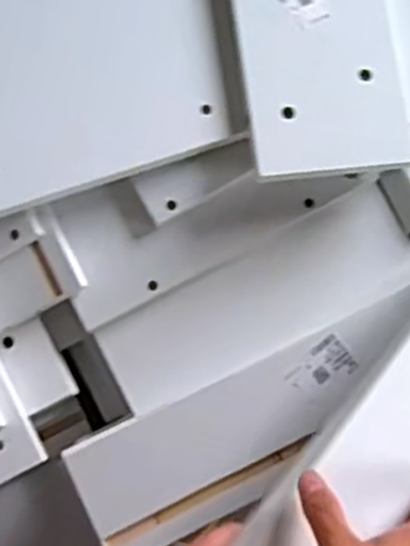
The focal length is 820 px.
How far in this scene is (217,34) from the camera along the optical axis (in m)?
0.711

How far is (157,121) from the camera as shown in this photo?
2.322 feet

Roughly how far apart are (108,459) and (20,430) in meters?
0.088

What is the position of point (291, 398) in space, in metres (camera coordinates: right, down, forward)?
(0.072, 0.102, 0.673)

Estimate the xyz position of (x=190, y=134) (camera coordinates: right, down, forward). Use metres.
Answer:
(-0.013, -0.121, 0.706)

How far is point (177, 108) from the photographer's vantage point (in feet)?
2.325

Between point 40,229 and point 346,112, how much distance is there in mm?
282

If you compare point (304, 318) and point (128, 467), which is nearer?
point (128, 467)

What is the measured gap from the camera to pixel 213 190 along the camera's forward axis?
72.2cm

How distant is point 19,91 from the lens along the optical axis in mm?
707

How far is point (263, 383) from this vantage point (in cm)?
67.6

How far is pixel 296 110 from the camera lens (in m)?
0.691

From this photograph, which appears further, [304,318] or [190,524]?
[304,318]

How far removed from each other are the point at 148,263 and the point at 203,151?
11.0 centimetres

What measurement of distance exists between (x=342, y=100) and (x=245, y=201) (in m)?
0.121

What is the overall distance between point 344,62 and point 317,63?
2.5 cm

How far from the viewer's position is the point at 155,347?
0.733 metres

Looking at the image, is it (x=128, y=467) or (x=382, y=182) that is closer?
(x=128, y=467)

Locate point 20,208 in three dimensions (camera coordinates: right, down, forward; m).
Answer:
(-0.154, -0.054, 0.686)

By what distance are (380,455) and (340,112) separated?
0.291 meters

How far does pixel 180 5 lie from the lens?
2.376 ft
